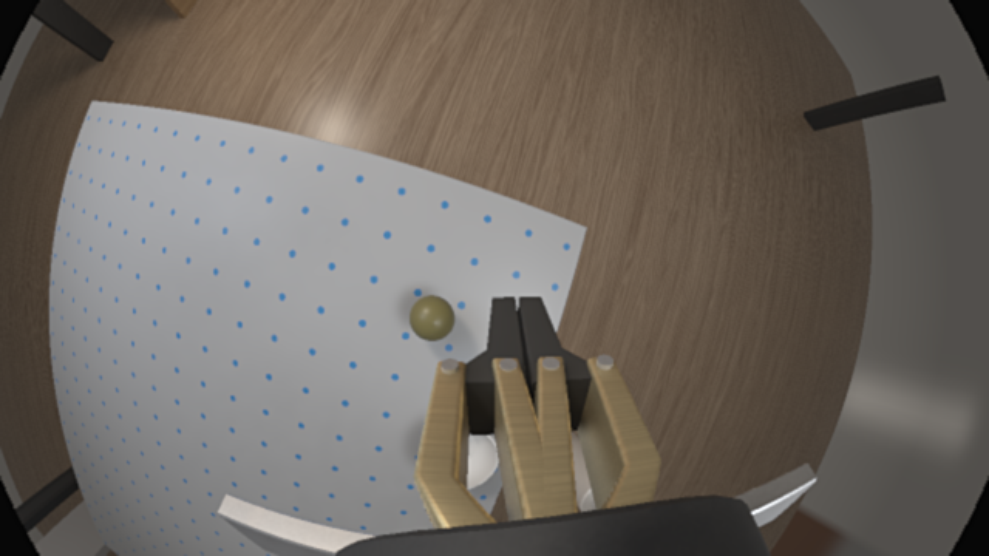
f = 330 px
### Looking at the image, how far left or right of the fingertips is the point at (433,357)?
Looks like 8.6 cm left.

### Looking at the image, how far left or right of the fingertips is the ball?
Looks like 7.6 cm left.

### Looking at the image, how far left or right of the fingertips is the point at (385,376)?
Looks like 15.1 cm left.

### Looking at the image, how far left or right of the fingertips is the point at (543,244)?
Looks like 6.5 cm right.

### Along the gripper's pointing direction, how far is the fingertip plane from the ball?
Approximately 20.8 cm.

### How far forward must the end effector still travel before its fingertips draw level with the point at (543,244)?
Roughly 32.2 cm.

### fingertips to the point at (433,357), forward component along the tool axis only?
Around 23.4 cm forward.

